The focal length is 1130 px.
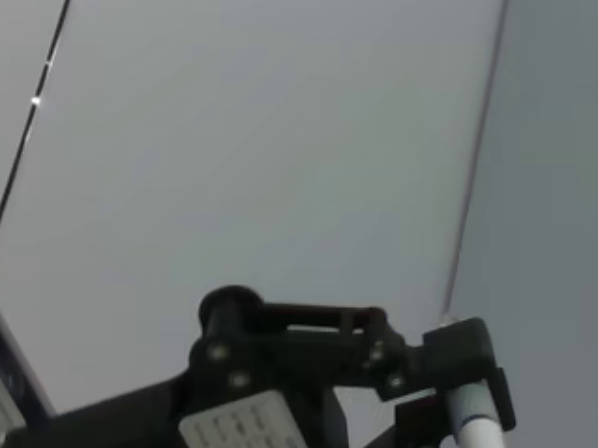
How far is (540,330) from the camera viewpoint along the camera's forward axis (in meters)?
0.810

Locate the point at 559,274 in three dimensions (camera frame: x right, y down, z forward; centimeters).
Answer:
(18.6, 3.6, 81.0)

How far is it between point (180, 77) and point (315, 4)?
0.434 ft

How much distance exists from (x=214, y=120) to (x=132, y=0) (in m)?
0.110

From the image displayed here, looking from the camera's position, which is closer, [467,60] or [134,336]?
[134,336]

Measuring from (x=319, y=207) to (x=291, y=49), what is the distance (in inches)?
5.06

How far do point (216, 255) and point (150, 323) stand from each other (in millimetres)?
69

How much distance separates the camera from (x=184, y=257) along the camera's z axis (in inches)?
33.37

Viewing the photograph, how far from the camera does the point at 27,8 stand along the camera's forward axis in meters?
0.827

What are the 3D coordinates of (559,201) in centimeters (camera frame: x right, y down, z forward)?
(19.3, -1.6, 83.4)

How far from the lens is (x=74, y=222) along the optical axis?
821mm

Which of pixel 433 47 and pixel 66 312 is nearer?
pixel 66 312

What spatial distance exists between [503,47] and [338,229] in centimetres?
22.3

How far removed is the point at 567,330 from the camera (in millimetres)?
786

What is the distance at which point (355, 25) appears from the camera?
3.028 ft

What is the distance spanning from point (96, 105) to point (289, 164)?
155 mm

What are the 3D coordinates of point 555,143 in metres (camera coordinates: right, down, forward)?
(0.196, -0.061, 0.859)

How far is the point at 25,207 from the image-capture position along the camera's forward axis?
810 mm

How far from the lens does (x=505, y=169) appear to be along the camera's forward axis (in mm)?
906

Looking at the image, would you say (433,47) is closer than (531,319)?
No

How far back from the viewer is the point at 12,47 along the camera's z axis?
2.685 feet
